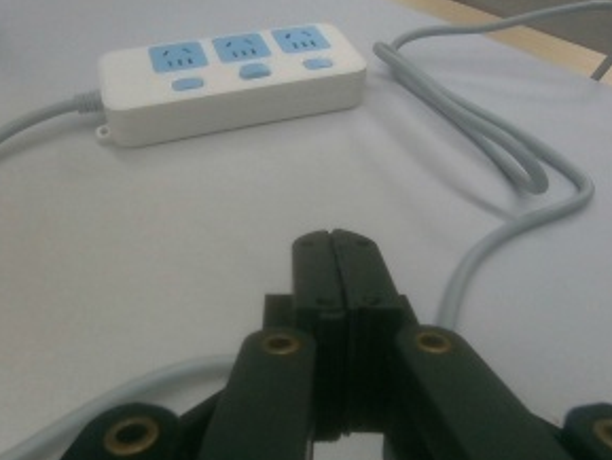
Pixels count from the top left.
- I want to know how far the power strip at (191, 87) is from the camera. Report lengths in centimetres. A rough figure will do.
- 27 cm
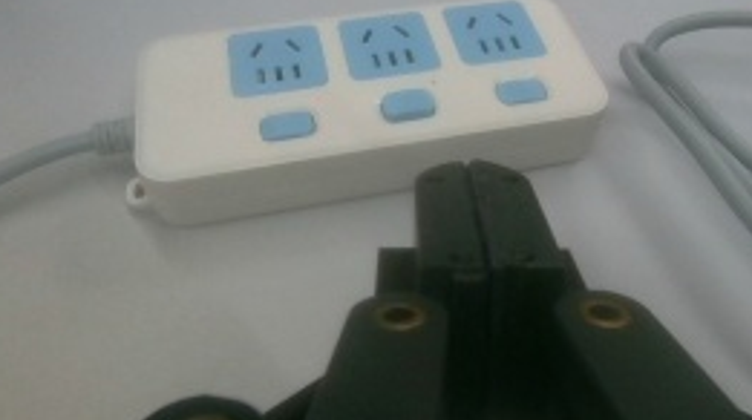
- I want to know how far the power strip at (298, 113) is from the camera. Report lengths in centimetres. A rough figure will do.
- 21 cm
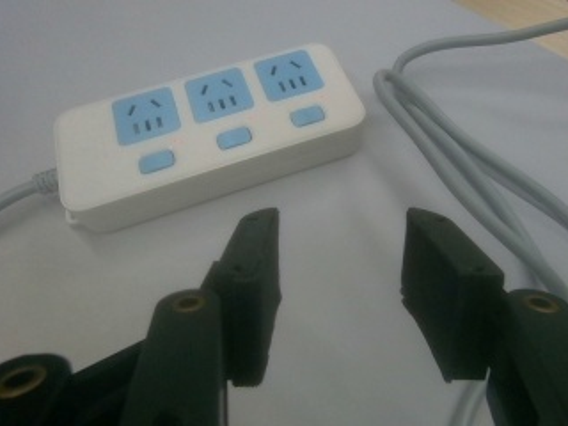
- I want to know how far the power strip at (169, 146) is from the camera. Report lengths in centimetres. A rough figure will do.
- 20 cm
